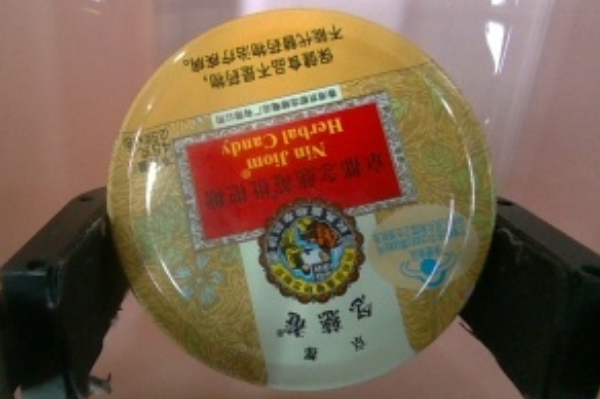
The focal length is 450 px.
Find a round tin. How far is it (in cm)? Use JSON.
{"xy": [301, 186], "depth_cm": 7.9}
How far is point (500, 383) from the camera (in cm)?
21.4
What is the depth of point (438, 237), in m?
0.078
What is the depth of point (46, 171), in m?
0.191
